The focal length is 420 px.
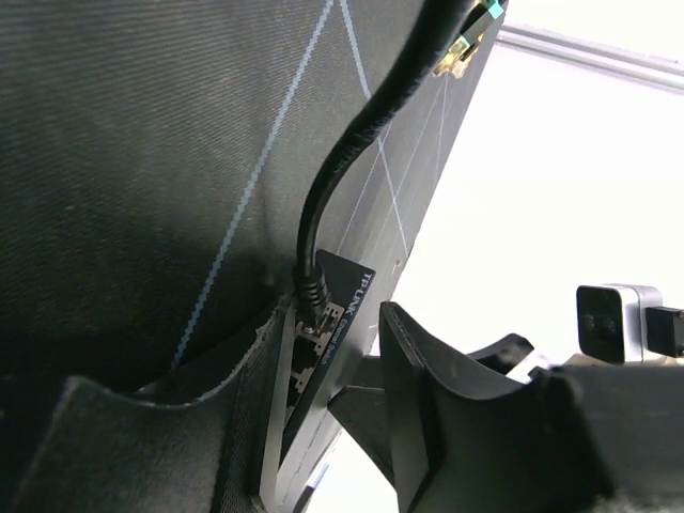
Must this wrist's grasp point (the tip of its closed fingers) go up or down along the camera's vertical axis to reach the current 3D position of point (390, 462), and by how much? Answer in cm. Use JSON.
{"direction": "down", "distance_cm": 6.9}

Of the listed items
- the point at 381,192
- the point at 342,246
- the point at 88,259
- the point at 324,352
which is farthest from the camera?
the point at 381,192

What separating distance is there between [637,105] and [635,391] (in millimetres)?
799

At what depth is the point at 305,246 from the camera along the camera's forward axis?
123mm

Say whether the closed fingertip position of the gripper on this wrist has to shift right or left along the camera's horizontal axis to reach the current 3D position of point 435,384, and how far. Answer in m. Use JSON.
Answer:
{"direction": "right", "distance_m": 0.019}

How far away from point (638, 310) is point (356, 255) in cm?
14.9

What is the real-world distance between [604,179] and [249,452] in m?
0.728

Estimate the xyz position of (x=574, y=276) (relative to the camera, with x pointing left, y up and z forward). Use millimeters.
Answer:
(-359, -27, 646)

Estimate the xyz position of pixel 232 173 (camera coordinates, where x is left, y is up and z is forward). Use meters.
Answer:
(0.023, 0.018, 0.089)

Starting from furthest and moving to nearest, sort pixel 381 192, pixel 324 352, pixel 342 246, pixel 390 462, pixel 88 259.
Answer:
1. pixel 381 192
2. pixel 342 246
3. pixel 390 462
4. pixel 324 352
5. pixel 88 259

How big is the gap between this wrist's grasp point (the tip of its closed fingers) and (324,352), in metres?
0.016

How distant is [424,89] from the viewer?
10.03 inches

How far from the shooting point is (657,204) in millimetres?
634

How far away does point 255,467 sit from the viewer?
0.092 m

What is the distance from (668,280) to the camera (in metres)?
0.622

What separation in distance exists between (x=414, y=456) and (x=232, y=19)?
0.088 metres

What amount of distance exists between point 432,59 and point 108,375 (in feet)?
0.255

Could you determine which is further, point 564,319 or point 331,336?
point 564,319

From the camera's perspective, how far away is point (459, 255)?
2.234 feet

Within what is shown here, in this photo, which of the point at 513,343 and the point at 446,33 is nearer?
the point at 446,33

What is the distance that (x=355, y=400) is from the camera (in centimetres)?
18.3

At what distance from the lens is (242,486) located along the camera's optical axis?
0.249 ft

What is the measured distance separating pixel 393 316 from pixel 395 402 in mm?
26

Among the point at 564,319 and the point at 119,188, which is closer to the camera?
the point at 119,188

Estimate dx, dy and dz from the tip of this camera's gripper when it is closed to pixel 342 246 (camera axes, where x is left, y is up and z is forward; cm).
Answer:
(-0.3, 2.4, 5.9)

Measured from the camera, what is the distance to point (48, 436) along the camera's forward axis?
3.1cm

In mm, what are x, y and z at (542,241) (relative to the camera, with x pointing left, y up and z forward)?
(-315, 28, 659)
